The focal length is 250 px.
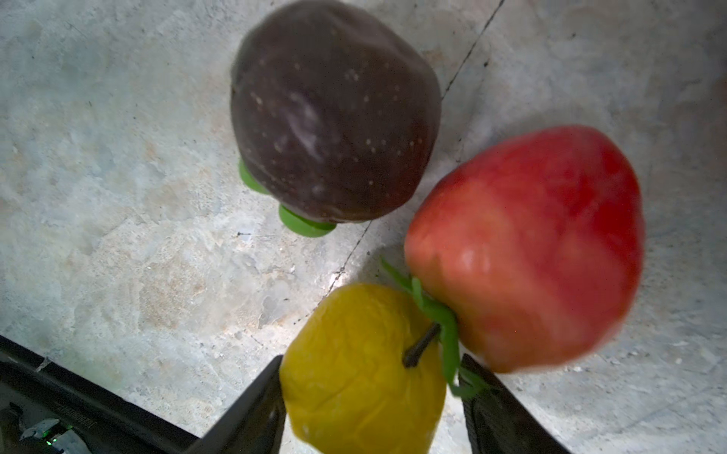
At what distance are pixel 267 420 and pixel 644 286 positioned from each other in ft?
0.445

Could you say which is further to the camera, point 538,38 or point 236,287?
point 236,287

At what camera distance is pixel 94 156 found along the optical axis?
0.151 meters

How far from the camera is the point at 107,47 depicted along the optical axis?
5.42 inches

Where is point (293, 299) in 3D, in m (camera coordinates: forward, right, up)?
(0.130, -0.041, -0.036)

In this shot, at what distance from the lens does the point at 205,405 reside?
0.157 metres

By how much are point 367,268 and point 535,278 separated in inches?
2.88

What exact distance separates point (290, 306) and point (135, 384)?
137mm

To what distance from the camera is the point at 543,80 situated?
0.091 meters

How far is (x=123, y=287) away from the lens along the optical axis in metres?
0.160

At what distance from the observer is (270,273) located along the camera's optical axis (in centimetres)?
13.2

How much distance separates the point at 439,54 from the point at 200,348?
7.50 inches

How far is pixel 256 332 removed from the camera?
0.139 m

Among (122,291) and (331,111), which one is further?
(122,291)

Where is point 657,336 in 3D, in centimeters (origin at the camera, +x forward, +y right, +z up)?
(9.3, 10.4, -3.9)

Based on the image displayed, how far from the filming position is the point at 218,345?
0.147 m

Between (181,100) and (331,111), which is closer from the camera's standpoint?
(331,111)

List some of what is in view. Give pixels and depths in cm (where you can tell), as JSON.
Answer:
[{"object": "red strawberry", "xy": [527, 243], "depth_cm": 5.6}, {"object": "yellow pear", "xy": [354, 373]}, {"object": "dark avocado", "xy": [334, 114], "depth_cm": 5.4}]
